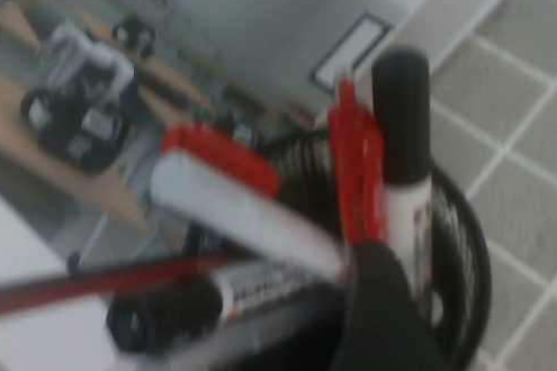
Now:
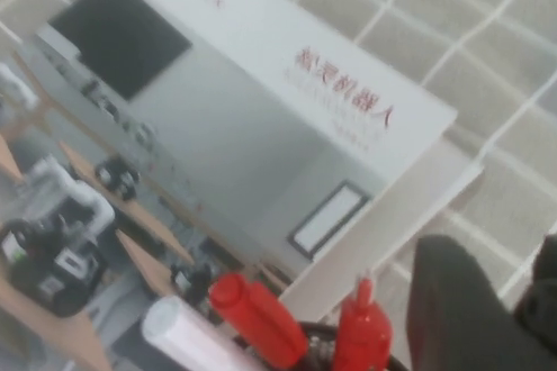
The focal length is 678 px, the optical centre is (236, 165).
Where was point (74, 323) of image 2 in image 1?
[105, 179]
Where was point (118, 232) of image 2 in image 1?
[140, 89]
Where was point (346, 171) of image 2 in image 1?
[365, 3]
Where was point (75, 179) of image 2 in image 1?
[93, 41]
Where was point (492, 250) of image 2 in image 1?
[522, 71]
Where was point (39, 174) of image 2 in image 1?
[58, 40]
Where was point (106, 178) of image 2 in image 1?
[123, 37]
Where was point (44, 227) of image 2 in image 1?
[66, 92]
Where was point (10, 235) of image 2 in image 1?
[36, 103]
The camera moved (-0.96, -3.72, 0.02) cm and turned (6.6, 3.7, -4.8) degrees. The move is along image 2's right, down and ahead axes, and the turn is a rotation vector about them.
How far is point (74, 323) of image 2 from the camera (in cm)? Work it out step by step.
Same point in image 1: (105, 179)
Lens distortion: small
With the camera's turn undone = (105, 179) rotated by (-6.6, -3.7, 4.8) degrees = (54, 245)
Disparity in y = 245 - 323 = -78 px
Pixels from centre = 245 - 165 = 80 px
Depth = (focal length · move down - pixels from centre · move ahead) / disparity = (678 · (-3.72) - 80 · 0.02) / (-78) = (-2522.16 - 1.6) / (-78) = -2523.76 / (-78) = 32.4 cm
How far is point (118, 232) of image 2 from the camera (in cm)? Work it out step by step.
Same point in image 1: (140, 89)
Lens distortion: small
With the camera's turn undone = (140, 89) rotated by (-6.6, -3.7, 4.8) degrees = (99, 157)
Disparity in y = 157 - 232 = -75 px
Pixels from centre = 157 - 165 = -8 px
Depth = (focal length · move down - pixels from centre · move ahead) / disparity = (678 · (-3.72) - (-8) · 0.02) / (-75) = (-2522.16 - (-0.16)) / (-75) = -2522 / (-75) = 33.6 cm
